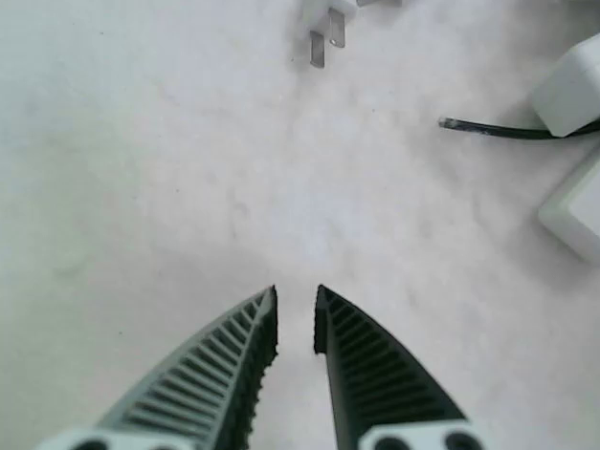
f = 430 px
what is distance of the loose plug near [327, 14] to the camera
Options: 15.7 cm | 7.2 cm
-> 15.7 cm
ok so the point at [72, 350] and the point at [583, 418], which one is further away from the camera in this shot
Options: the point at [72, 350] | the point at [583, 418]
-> the point at [72, 350]
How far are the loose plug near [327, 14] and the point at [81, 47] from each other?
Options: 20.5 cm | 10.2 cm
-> 10.2 cm
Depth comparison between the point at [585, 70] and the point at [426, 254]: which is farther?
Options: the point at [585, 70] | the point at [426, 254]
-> the point at [426, 254]
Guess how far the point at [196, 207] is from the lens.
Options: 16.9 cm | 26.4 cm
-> 16.9 cm
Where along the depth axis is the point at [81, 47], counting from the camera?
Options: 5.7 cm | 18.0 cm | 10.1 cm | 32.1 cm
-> 18.0 cm
